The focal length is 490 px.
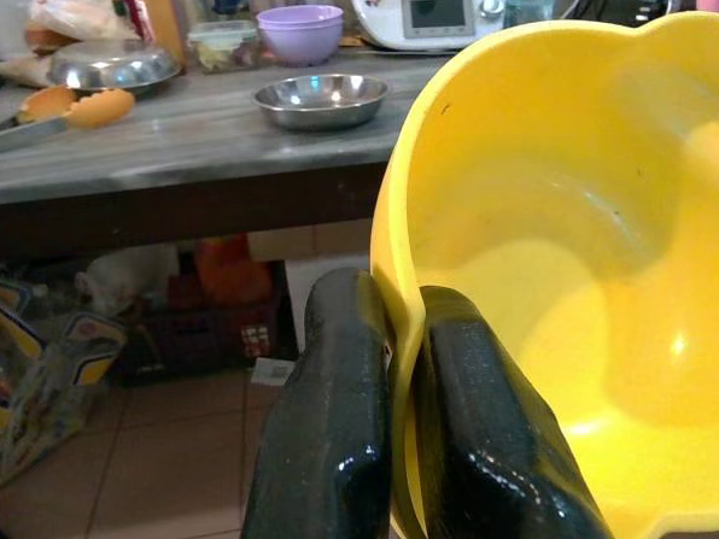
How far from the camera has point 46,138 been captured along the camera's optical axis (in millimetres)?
562

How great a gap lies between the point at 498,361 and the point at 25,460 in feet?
4.11

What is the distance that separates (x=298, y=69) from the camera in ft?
2.69

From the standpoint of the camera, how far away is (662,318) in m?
0.15

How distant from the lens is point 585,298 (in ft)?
0.50

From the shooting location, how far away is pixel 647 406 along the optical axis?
139 mm

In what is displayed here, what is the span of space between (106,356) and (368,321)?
3.607 ft

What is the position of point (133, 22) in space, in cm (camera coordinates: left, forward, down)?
(36.5, 78.8, -39.8)

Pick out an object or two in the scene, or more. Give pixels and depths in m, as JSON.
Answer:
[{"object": "bowl", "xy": [550, 280], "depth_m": 0.152}]

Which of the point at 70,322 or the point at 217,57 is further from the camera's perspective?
the point at 70,322

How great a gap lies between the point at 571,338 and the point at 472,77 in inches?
3.41

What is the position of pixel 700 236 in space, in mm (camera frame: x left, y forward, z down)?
(-103, 148, -10)

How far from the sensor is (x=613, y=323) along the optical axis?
150mm

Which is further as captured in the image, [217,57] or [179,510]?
[179,510]

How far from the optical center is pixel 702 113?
0.14m

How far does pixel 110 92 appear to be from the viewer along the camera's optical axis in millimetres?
595

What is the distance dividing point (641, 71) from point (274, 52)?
2.537 ft
